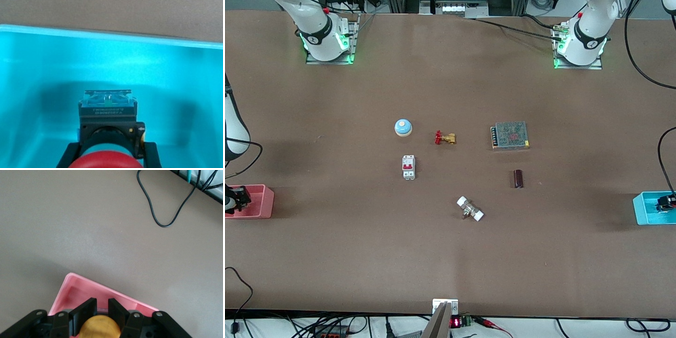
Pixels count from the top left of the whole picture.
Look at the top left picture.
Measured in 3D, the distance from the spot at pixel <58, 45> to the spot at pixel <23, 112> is 5.4cm.
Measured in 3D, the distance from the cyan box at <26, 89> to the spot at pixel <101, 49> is 6.1cm.
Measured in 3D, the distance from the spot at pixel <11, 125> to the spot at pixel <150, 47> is 10.9cm.
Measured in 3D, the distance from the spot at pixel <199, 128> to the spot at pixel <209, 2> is 9.8cm.
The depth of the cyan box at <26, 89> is 18.6cm.
